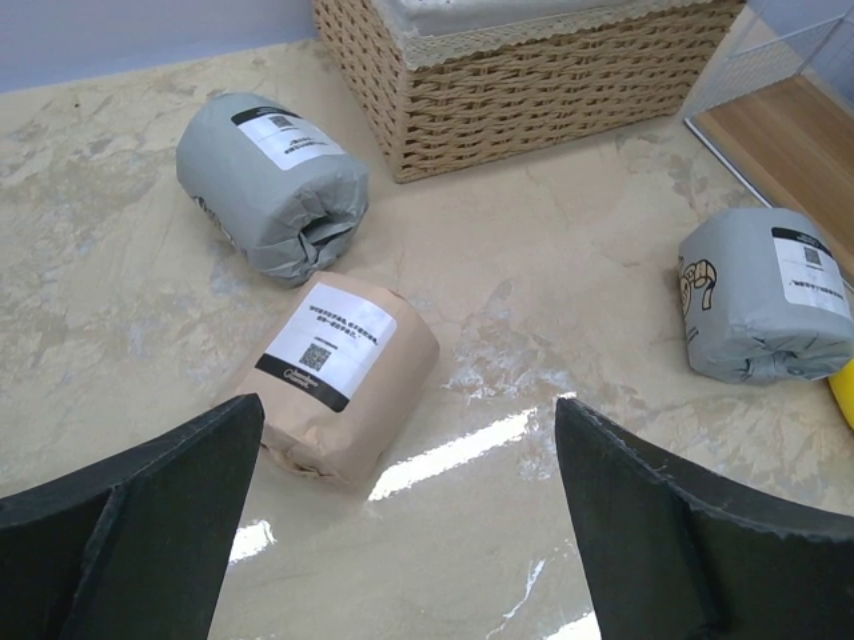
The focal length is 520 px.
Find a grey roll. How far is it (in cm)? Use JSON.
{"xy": [268, 176], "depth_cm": 36.2}
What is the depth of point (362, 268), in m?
0.453
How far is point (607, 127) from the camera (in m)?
0.556
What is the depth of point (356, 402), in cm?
29.8
